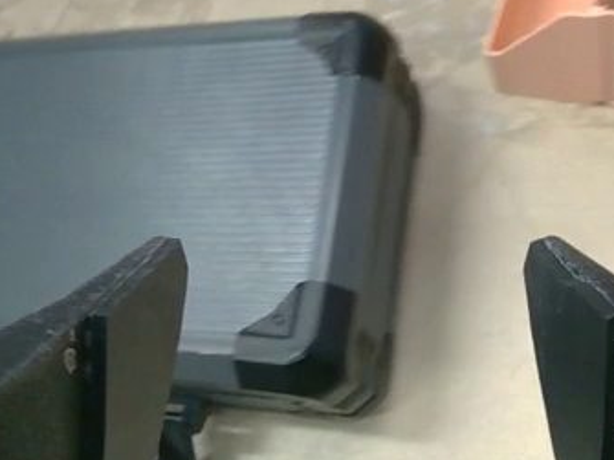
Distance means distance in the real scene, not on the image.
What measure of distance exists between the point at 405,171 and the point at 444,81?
0.089 metres

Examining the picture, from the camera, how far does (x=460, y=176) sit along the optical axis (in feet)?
1.551

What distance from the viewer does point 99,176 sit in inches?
17.37

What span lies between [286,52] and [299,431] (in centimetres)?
20.8

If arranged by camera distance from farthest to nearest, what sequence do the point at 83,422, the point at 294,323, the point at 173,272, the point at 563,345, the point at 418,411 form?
the point at 418,411
the point at 294,323
the point at 173,272
the point at 563,345
the point at 83,422

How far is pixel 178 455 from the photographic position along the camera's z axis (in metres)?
0.436

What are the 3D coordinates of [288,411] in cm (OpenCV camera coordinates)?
(-0.9, 9.8, 44.3)

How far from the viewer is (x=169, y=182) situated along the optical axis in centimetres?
42.2

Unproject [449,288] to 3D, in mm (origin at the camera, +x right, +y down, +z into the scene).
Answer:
(81, 33, 448)

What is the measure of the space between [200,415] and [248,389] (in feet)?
0.216

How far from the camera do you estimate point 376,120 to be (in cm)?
40.6

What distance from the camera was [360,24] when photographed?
0.419 metres

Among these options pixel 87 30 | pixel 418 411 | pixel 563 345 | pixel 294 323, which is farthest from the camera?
pixel 87 30

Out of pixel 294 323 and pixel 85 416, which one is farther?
pixel 294 323

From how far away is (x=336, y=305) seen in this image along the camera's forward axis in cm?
36.8

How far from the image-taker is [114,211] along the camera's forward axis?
428 mm

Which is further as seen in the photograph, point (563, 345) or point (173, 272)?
point (173, 272)

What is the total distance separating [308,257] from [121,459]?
264mm

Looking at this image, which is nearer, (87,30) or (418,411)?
(418,411)

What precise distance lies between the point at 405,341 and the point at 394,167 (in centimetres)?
9.7

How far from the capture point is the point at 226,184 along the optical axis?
0.409m

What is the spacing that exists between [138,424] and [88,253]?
0.313 metres

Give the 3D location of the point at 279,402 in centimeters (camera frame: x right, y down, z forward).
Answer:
(-1.3, 8.4, 40.2)
